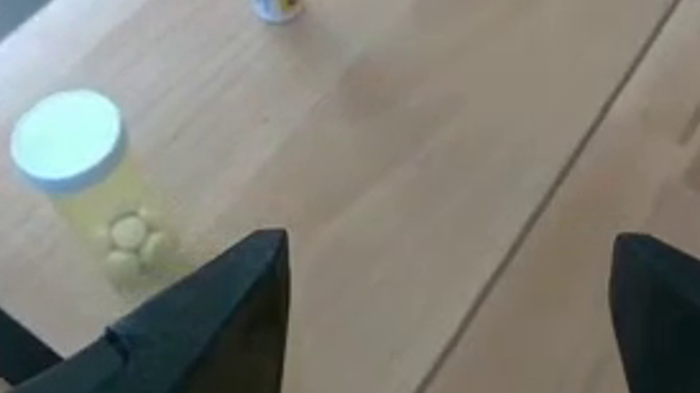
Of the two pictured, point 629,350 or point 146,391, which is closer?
point 146,391

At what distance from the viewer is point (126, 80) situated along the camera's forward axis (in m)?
0.29

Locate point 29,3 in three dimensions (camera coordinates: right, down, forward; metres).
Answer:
(-0.654, -0.396, 1.694)

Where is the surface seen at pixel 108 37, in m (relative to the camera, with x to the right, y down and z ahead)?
(-0.088, -0.058, 0.302)

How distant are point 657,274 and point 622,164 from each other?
1.148 ft

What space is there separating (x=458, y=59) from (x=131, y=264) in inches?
4.96

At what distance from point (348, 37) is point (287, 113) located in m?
0.04

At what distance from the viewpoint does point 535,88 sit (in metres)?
0.27

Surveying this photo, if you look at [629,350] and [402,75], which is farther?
[402,75]

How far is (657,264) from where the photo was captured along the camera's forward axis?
94mm

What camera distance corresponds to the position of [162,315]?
80 mm

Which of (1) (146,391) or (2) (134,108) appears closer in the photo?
(1) (146,391)

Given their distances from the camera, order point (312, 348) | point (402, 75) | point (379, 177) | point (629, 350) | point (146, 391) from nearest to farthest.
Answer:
point (146, 391) < point (629, 350) < point (312, 348) < point (379, 177) < point (402, 75)

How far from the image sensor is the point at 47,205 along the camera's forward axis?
26.5cm

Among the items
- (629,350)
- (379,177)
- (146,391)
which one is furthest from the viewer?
(379,177)

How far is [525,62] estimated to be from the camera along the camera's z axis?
0.912 ft

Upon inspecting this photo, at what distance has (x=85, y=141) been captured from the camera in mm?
200

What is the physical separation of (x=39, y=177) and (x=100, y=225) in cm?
2.8

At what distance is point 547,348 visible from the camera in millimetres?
380

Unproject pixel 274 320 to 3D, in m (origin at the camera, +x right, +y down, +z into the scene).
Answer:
(-0.008, 0.014, 0.094)

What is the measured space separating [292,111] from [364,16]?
0.05 m

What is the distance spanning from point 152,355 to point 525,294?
0.34 m

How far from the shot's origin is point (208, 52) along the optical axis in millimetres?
293
